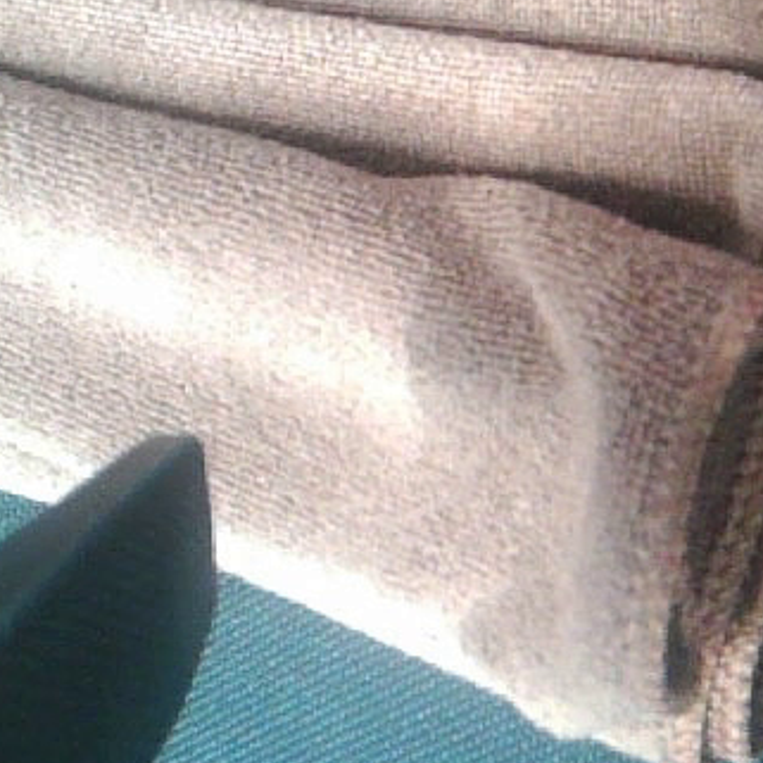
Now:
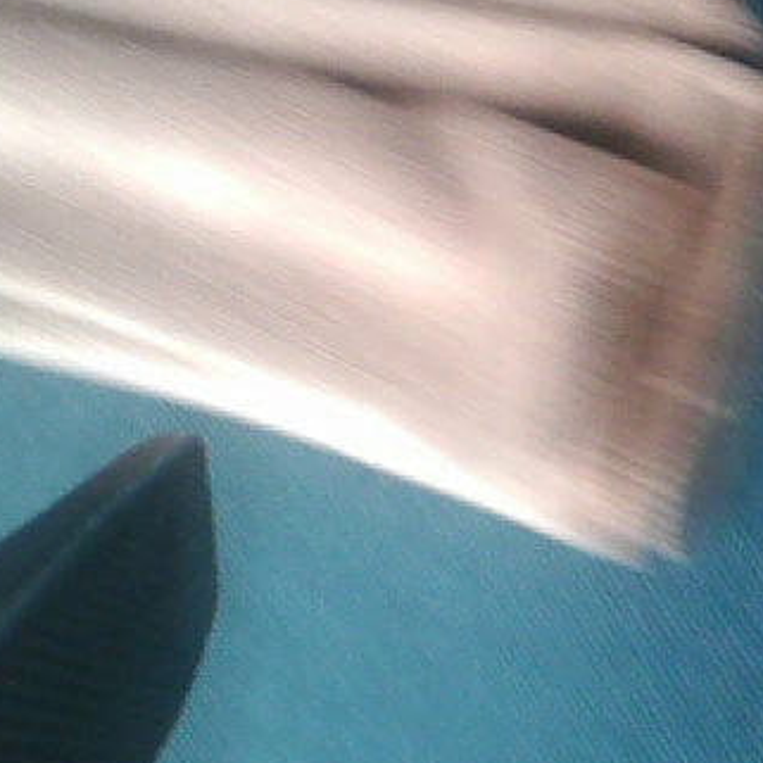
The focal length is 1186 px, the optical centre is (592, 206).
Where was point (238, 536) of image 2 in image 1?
hidden
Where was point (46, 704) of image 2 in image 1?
on the gripper
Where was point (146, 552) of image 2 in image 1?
on the gripper
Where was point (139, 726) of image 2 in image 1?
on the gripper
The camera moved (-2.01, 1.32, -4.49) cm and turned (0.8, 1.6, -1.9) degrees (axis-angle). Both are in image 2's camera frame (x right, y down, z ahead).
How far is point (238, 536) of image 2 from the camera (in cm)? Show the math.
Match in image 1: hidden, so can't triangulate
Depth by eye: about 25.8 cm
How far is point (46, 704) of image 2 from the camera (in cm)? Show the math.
Match in image 1: it moves with the camera, so can't triangulate
Depth by eye: about 8.6 cm
